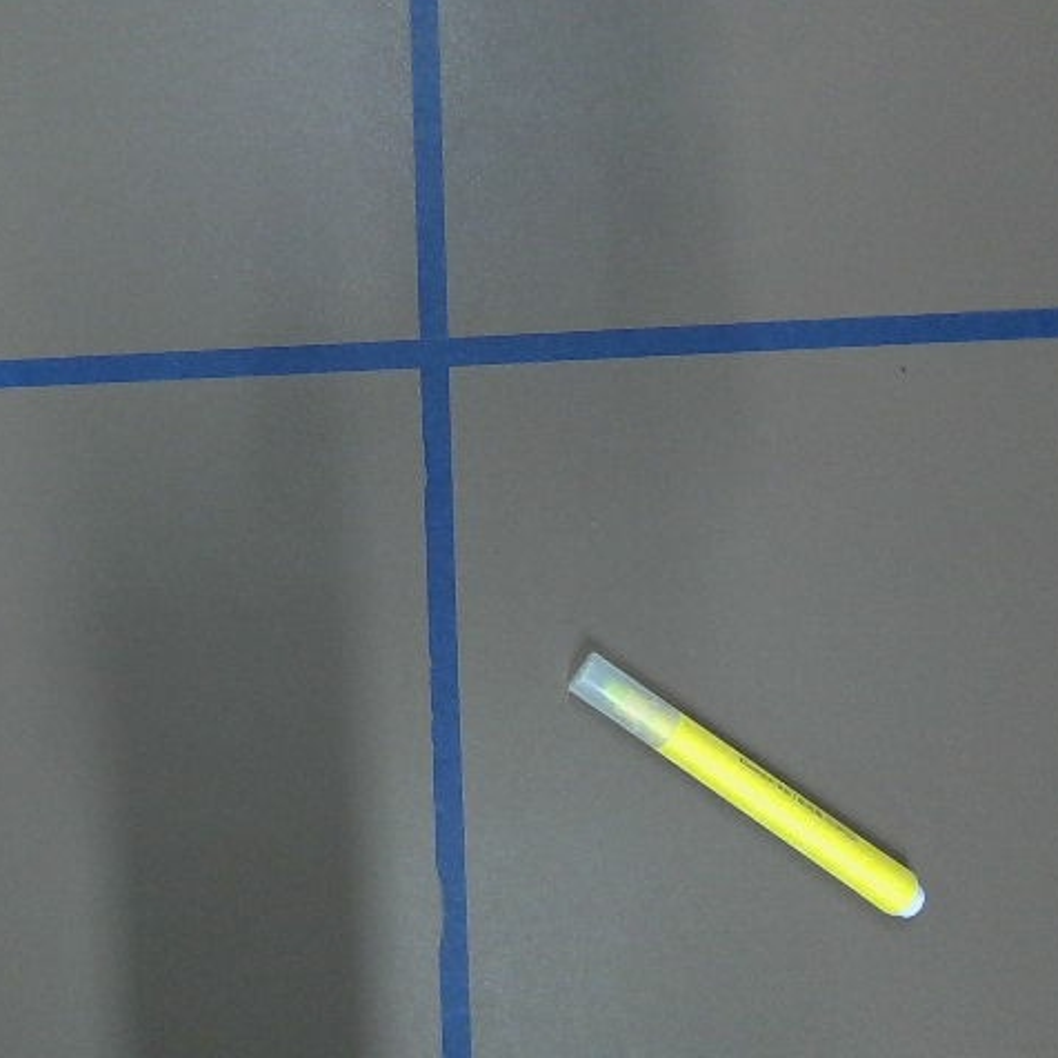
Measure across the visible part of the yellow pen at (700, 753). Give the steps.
True size ≈ 13.6 cm
Edges: (580, 669), (921, 907)
Apparent size = √((921 - 580)² + (907 - 669)²) = 416 px
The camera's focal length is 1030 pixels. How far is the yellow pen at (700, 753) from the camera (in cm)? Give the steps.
Depth = focal length × true size / apparent size = 1030 × 13.6 / 416 = 33.7 cm
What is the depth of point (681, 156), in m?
0.356
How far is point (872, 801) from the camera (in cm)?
34.9
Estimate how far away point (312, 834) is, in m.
0.360
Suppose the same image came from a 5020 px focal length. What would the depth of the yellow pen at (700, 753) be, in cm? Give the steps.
Depth = focal length × true size / apparent size = 5020 × 13.6 / 416 = 164.1 cm
